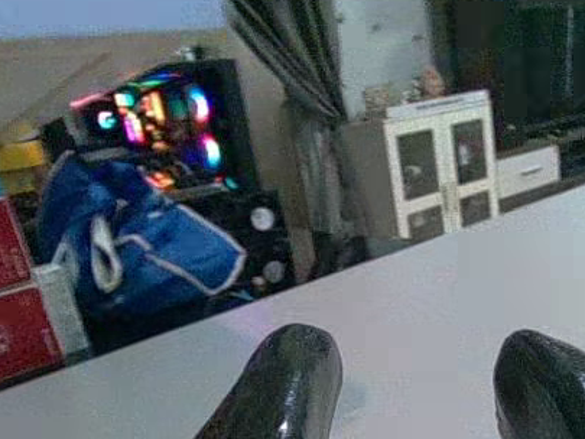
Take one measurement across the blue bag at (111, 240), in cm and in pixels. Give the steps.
True size ≈ 24.7 cm
Edges: (44, 192), (195, 301)
Size in pixels = √((195 − 44)² + (301 − 192)²) = 186 px
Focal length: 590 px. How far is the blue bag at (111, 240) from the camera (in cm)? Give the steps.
Distance from the camera = focal length × true size / size in pixels = 590 × 24.7 / 186 = 78.3 cm
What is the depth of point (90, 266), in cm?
75.7
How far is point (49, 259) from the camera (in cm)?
75.9
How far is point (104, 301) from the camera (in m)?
0.784
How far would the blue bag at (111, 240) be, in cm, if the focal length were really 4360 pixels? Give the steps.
Distance from the camera = focal length × true size / size in pixels = 4360 × 24.7 / 186 = 579.0 cm
